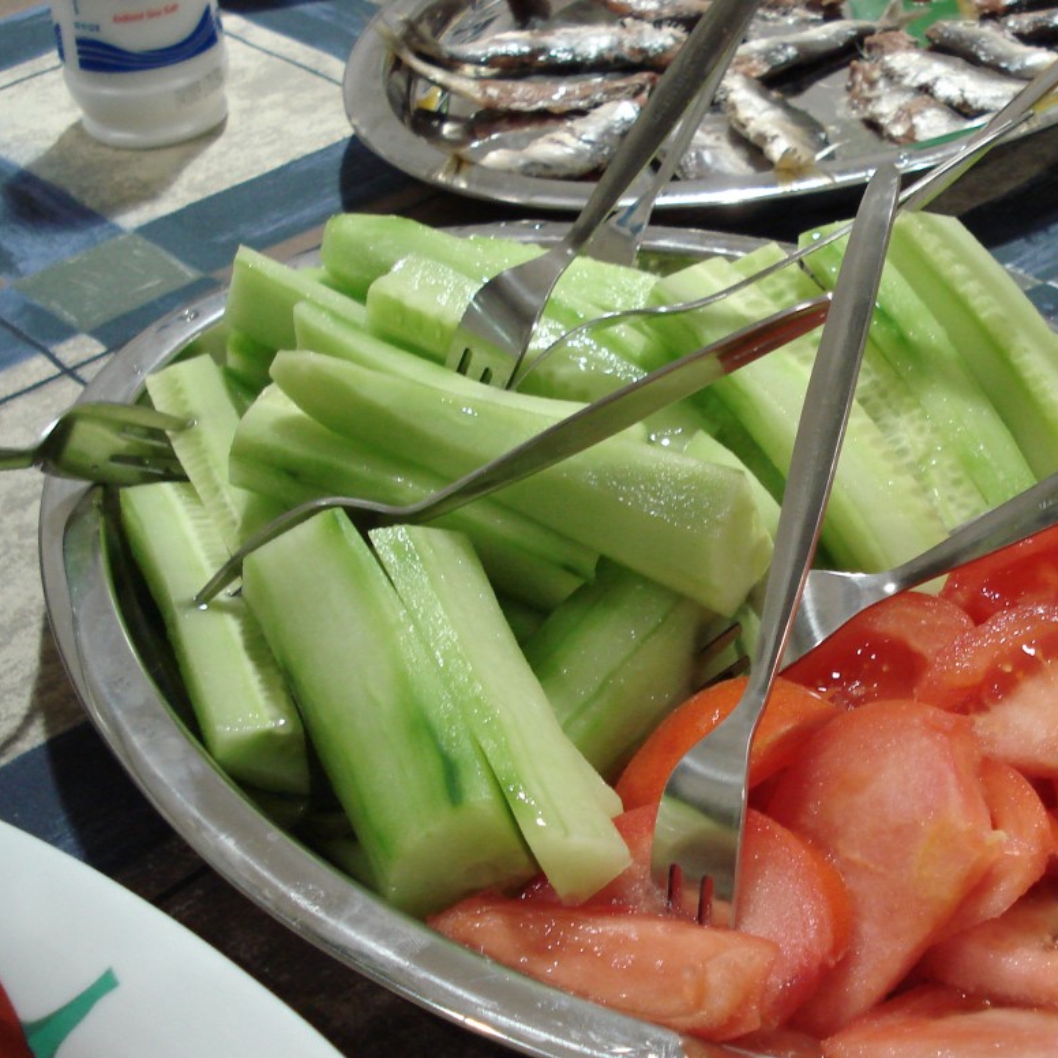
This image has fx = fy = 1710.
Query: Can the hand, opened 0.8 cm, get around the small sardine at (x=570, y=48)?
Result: Nope
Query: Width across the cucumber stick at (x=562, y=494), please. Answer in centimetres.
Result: Approximately 2.2 cm
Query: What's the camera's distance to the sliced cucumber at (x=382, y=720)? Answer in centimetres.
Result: Approximately 33.3 cm
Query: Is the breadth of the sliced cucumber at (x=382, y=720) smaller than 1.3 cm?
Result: Nope
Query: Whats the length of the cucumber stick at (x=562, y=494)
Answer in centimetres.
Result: Approximately 11.0 cm
